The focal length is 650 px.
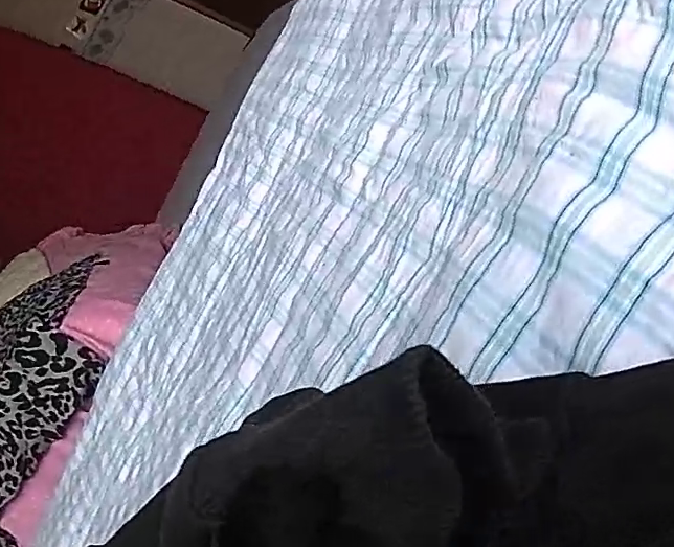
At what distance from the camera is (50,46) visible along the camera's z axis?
3239 millimetres

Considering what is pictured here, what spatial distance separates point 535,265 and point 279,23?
7.486ft

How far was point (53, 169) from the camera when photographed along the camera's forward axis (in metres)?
3.374

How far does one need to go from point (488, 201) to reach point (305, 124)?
1.257 ft

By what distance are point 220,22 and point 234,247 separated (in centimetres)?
355.3

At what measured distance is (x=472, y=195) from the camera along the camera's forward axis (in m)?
0.287

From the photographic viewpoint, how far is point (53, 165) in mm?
3369

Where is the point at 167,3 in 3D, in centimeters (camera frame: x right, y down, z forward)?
(-96.3, -174.4, 372.0)

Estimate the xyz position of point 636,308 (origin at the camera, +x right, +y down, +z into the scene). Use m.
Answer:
(0.087, 0.005, 0.173)

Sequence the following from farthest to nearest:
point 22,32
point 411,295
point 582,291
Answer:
point 22,32, point 411,295, point 582,291

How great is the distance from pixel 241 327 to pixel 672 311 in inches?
16.38

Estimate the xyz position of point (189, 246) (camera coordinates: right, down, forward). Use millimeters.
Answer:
(-180, -37, 791)

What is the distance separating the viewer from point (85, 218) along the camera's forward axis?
11.389 feet

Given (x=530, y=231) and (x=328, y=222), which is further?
(x=328, y=222)

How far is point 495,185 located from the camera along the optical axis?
0.269 metres

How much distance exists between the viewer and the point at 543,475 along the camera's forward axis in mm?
154

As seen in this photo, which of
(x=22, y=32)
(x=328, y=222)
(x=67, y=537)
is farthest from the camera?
(x=22, y=32)

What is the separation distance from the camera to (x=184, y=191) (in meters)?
2.478

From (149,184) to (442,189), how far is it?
3.400 metres

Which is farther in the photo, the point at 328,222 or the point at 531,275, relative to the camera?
the point at 328,222

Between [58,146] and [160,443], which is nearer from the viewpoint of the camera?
[160,443]

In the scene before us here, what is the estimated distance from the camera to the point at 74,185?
3422 millimetres

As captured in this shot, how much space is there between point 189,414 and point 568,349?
0.430 meters
